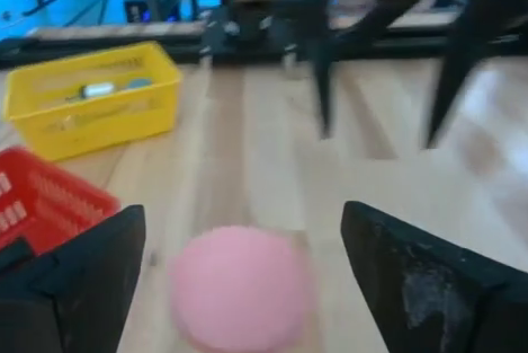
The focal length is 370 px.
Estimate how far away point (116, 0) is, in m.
3.90
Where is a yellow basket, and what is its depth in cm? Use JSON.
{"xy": [66, 129], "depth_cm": 31.4}
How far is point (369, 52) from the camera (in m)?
0.47
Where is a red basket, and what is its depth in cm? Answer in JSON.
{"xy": [14, 199], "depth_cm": 25.9}
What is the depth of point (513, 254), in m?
0.23
